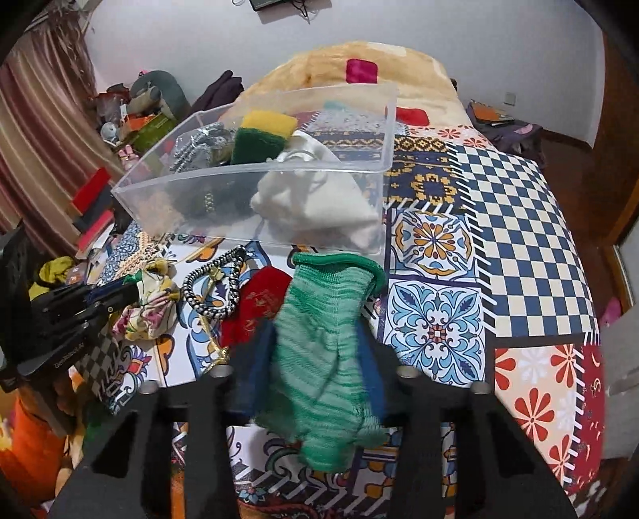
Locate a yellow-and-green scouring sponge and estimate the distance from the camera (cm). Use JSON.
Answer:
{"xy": [262, 131], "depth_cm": 15.1}

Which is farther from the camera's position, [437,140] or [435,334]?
[437,140]

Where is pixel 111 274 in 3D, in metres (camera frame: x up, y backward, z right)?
(-0.017, -0.223, -0.254)

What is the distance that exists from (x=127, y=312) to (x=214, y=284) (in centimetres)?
8.7

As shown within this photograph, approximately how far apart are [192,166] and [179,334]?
0.14 metres

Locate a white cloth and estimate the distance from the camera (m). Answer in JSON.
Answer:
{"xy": [319, 203], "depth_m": 0.140}

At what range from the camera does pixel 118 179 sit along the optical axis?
1.31 metres

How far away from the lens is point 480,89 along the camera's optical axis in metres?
1.00

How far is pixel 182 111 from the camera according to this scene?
1355 millimetres

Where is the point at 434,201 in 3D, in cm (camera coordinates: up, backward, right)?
(4.9, -19.0, 9.7)

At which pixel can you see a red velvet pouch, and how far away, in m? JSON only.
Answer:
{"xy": [255, 308], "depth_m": 0.141}

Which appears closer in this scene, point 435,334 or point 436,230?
point 435,334

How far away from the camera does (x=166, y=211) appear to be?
0.620 ft

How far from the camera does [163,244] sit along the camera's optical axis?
9.00 inches

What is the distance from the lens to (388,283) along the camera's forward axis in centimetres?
15.2

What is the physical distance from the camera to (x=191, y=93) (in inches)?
52.29

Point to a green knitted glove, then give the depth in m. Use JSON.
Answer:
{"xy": [323, 352], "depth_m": 0.103}

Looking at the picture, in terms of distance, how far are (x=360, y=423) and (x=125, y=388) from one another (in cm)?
18.7

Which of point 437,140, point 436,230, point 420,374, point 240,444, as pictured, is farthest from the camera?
point 437,140

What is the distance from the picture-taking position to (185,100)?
4.385 ft

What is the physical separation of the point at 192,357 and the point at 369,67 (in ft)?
2.40
